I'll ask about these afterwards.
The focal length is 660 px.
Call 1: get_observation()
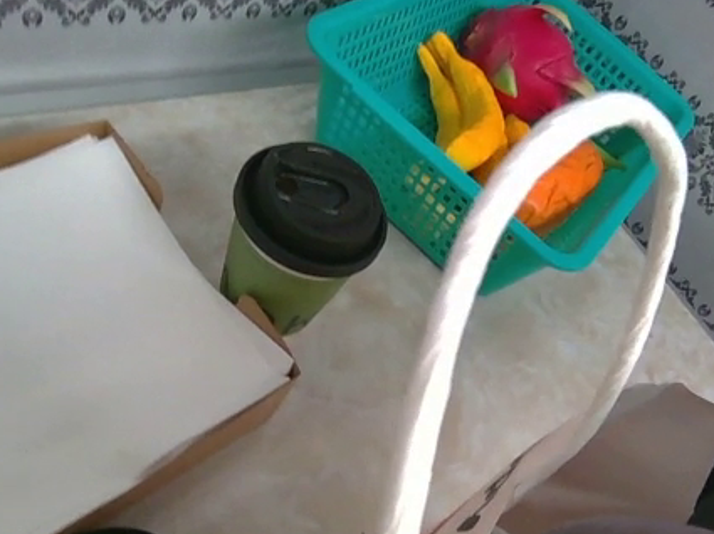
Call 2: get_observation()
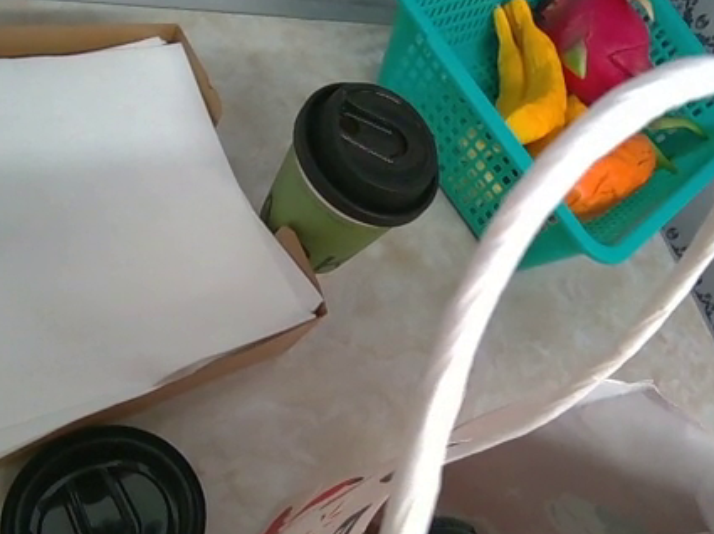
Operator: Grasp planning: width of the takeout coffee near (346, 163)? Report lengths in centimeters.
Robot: 8.2
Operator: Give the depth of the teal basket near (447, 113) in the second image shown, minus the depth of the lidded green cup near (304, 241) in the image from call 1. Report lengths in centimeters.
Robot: 13.9
